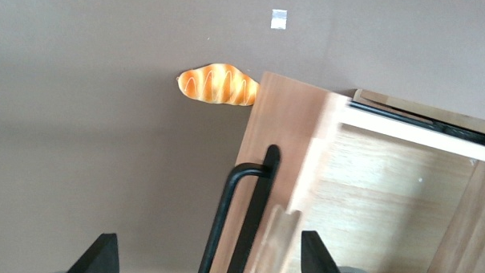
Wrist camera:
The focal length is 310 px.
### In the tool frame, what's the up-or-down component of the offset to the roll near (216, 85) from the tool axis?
Up 0.056 m

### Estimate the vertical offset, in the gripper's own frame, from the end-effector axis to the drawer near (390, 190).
Down 0.061 m

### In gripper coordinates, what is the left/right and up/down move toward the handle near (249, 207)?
Right 0.029 m, then down 0.037 m

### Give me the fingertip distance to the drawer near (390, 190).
0.285 m

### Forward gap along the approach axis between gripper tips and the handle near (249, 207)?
0.098 m

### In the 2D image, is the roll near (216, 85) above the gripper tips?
Yes

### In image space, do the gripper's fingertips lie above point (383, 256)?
Yes

